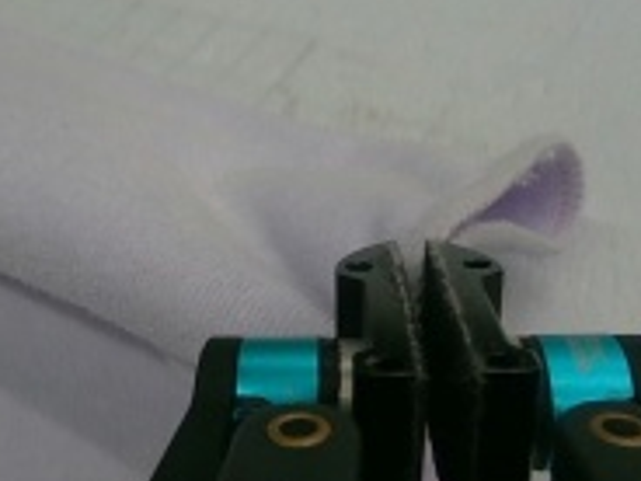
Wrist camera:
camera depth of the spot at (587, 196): 19cm
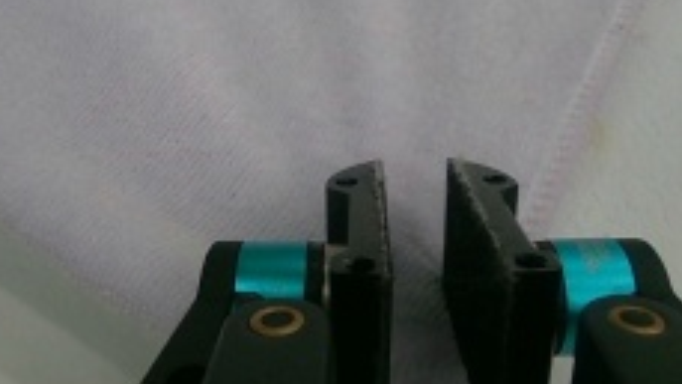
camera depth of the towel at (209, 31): 15cm
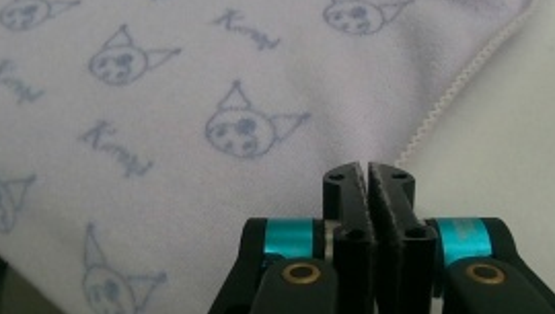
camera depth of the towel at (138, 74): 17cm
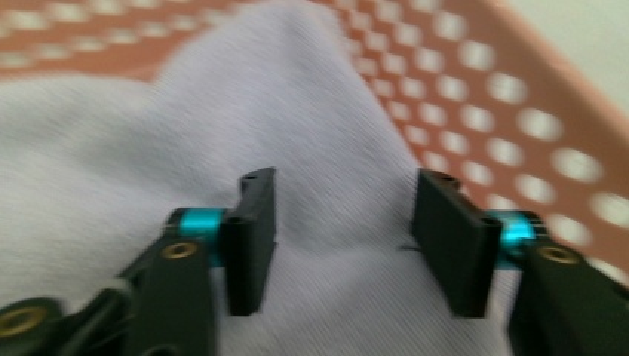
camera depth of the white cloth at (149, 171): 13cm
